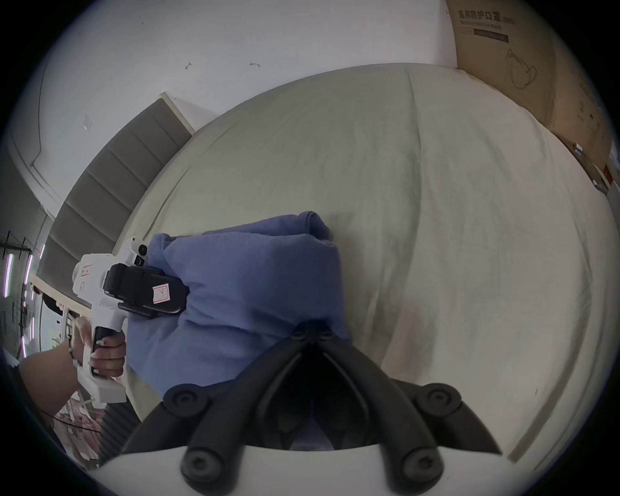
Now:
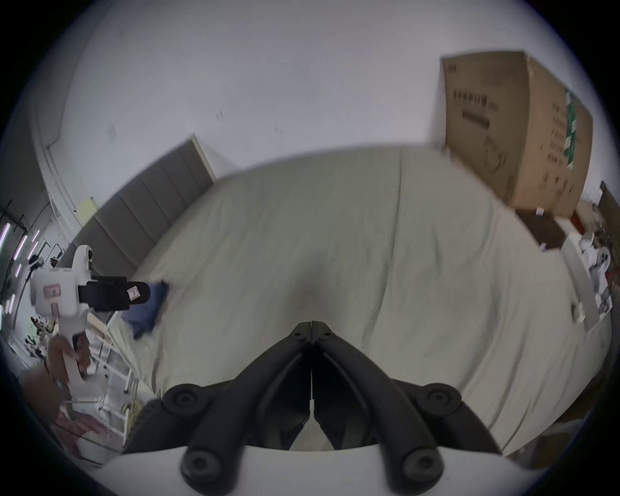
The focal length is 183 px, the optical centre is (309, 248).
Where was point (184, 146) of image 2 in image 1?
[154, 106]
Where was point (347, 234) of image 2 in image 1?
[339, 129]
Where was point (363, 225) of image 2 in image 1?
[363, 118]
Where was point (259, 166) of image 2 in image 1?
[239, 107]
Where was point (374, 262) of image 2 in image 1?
[389, 157]
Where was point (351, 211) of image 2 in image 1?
[344, 108]
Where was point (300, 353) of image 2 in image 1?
on the gripper
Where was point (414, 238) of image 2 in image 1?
[450, 130]
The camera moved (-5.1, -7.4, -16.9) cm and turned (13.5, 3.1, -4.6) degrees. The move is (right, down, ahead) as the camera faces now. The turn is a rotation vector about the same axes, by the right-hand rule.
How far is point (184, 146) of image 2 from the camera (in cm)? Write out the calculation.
Match in image 1: (154, 106)
Lens distortion: too large to triangulate
Estimated depth ≈ 87.3 cm
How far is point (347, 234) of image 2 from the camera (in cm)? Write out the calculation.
Match in image 1: (339, 129)
Lens distortion: too large to triangulate
Estimated depth ≈ 42.6 cm
